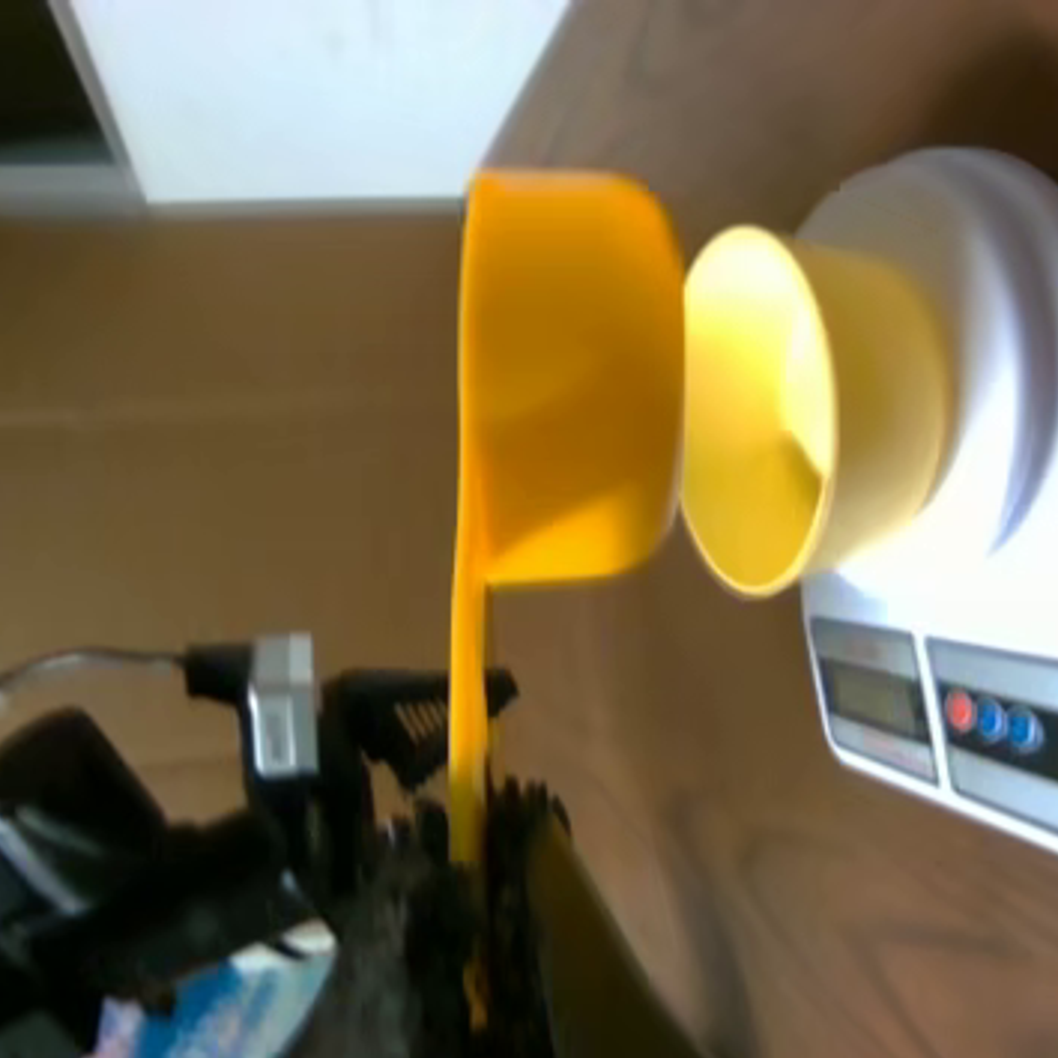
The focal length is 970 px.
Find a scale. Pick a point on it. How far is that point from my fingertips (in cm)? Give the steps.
Where the fingertips would meet: at (445, 889), depth ~ 9.5 cm
Scale: at (978, 623), depth ~ 30.5 cm
Ahead = object depth - fingertip depth = 30.5 - 9.5 = 21.0 cm
Right of the fingertips ~ 16.8 cm
Down from the fingertips ~ -0.6 cm
Straight-line distance = sqrt(ahead**2 + right**2 + down**2) = sqrt(21.0**2 + 16.8**2 + (-0.6)**2) = 26.9 cm
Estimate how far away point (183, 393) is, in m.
1.047
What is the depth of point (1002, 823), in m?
0.310
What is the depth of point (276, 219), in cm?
106.2
